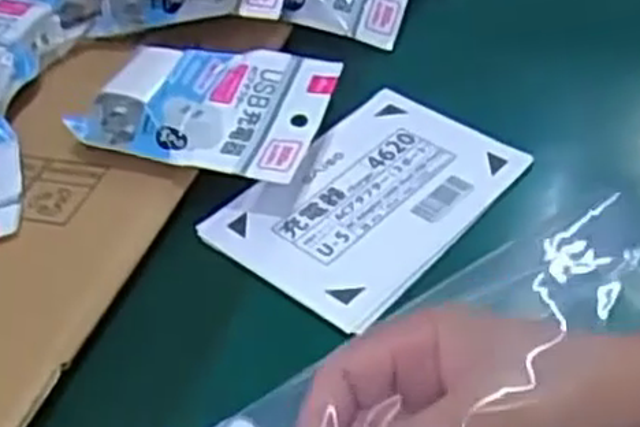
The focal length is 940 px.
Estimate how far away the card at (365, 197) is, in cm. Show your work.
Edges: (196, 229), (531, 157)
True span ≈ 18.2 cm
Span in the image = √((531 - 196)² + (229 - 157)²) = 343 px
Depth = focal length · true span / span in the image = 940 · 18.2 / 343 = 49.9 cm
